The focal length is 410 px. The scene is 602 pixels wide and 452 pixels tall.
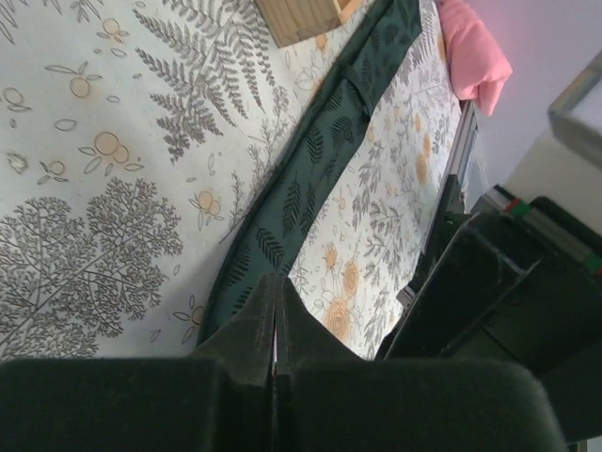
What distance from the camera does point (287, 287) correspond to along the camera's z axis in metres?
0.127

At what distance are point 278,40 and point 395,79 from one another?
0.214 m

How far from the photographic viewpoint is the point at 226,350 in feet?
0.257

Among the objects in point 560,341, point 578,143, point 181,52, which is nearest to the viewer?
point 578,143

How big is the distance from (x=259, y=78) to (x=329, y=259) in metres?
0.144

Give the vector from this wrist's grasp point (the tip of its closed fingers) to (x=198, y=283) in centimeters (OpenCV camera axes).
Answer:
(-4.5, 1.0, 6.1)

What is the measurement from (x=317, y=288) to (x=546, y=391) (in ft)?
0.640

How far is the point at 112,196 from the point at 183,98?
6.7 cm

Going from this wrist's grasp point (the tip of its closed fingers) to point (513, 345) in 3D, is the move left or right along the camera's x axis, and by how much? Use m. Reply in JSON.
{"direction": "right", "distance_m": 0.079}

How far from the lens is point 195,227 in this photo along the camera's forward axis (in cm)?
21.0

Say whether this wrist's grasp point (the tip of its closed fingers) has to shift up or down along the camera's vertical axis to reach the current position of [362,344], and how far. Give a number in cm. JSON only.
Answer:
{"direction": "down", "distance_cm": 8.5}

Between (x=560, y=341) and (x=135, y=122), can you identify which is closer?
(x=560, y=341)

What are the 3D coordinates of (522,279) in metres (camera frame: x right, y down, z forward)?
(0.061, 0.015, 0.114)

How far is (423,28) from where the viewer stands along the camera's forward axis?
0.537m

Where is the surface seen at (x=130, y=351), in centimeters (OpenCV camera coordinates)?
(-7.6, 5.6, 17.6)

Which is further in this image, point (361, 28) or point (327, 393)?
point (361, 28)

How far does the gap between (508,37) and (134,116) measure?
2.148 ft

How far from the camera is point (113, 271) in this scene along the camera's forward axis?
171 mm

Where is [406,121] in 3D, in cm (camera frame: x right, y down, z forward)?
(12.0, -11.9, 46.9)

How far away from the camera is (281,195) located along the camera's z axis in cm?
25.8

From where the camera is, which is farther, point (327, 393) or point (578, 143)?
point (578, 143)

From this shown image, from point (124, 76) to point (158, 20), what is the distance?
0.125ft

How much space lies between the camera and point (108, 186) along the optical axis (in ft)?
0.560

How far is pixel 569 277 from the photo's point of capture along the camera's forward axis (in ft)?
0.371

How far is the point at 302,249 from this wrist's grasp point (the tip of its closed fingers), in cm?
14.1

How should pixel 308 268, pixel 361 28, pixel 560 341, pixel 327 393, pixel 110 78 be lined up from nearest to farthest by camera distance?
pixel 327 393 → pixel 560 341 → pixel 110 78 → pixel 308 268 → pixel 361 28

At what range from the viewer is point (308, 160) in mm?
280
